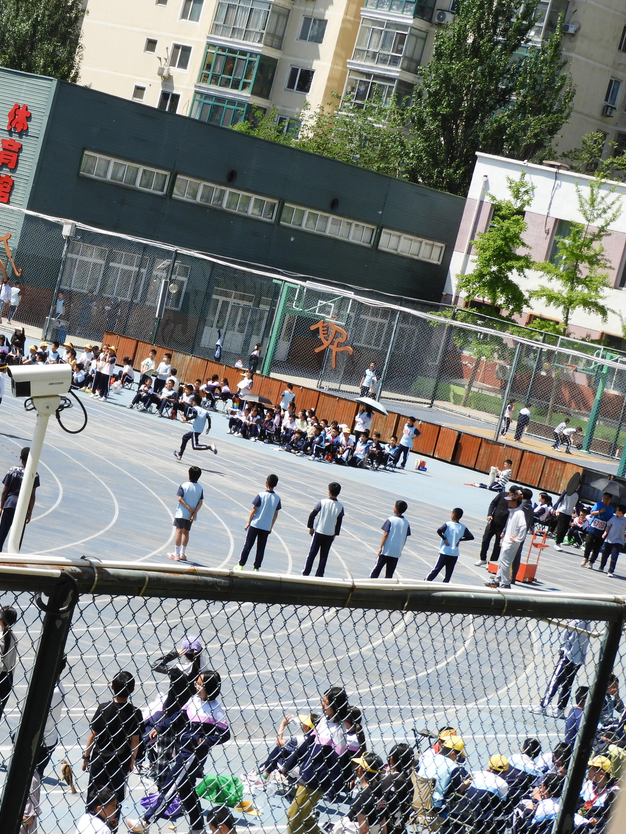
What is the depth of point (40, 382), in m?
9.350
